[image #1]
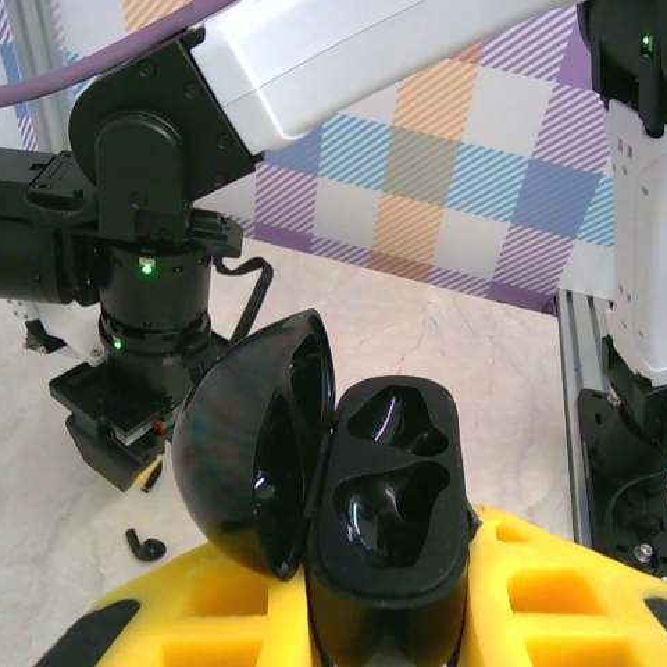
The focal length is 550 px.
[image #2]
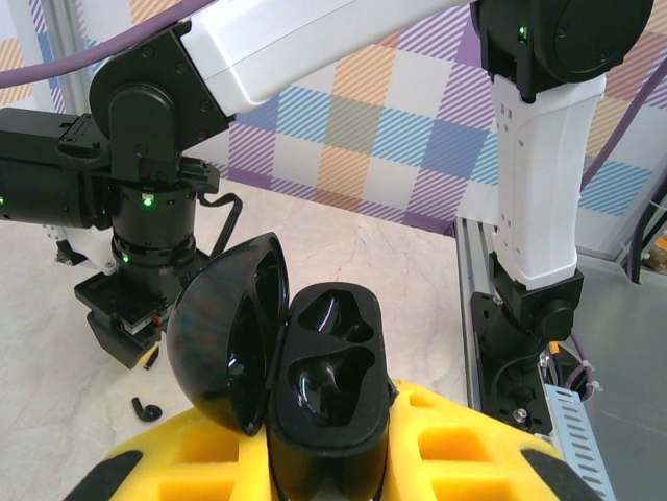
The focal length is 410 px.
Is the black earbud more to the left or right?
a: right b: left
b
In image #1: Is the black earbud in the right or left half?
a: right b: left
b
